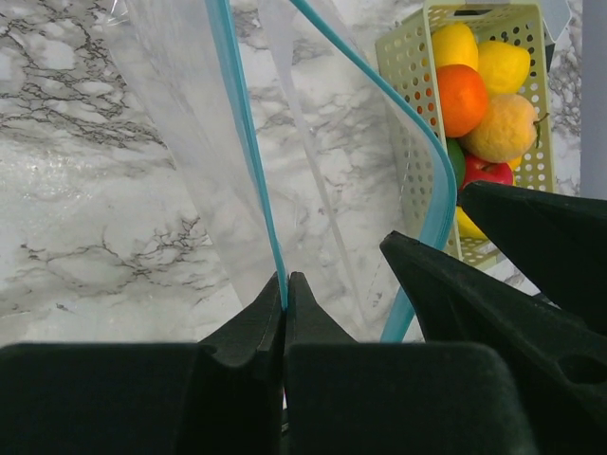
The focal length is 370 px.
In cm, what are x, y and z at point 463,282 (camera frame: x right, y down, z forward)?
(4.8, 1.6, 11.4)

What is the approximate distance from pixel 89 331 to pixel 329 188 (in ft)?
0.873

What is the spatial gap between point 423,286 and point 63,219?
0.281 meters

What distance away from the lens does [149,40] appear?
308 mm

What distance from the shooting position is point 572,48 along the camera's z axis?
0.650m

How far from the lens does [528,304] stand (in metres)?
0.101

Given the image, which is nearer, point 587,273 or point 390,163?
point 587,273

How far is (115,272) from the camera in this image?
310mm

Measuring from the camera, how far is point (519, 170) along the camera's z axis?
520mm

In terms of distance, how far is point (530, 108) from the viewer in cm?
40.1

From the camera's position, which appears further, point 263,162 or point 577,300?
point 263,162

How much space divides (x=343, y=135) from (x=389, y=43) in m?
0.112

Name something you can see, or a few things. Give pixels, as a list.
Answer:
- light blue zipper (248, 142)

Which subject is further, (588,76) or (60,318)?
(588,76)

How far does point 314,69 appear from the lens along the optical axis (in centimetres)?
39.1

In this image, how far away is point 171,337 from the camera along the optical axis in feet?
1.112

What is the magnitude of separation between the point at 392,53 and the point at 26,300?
41.6cm

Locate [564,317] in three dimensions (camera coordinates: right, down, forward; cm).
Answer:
(6.7, 2.2, 9.5)
